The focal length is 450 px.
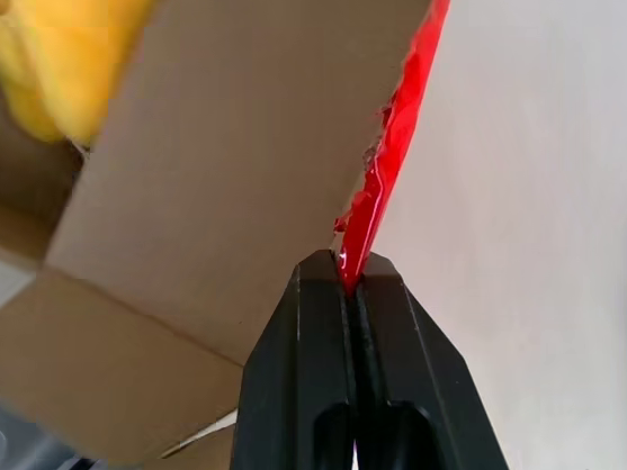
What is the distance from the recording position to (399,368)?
0.200ft

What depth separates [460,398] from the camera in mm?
60

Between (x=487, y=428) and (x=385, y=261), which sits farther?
(x=385, y=261)

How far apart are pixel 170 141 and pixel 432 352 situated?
0.110 metres

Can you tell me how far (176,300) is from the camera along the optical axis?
14.1 centimetres

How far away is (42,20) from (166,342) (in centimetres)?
11.5

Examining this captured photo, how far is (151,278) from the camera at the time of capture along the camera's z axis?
14.3 centimetres

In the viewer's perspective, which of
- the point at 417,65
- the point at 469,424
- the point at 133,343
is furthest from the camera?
the point at 133,343

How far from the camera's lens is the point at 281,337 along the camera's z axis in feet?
0.216

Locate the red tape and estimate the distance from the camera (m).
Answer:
[397, 142], 0.077 m

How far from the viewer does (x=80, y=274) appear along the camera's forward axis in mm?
149

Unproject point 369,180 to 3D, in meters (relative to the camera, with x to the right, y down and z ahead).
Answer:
(0.010, -0.010, 0.077)

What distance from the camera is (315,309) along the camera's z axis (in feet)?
0.224

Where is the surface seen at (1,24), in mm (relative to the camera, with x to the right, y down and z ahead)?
(-104, -71, 147)

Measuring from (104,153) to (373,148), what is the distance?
10.6 centimetres

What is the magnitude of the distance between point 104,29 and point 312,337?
5.43 inches

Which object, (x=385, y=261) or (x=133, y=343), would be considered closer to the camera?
(x=385, y=261)

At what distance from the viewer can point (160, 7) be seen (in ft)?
0.475
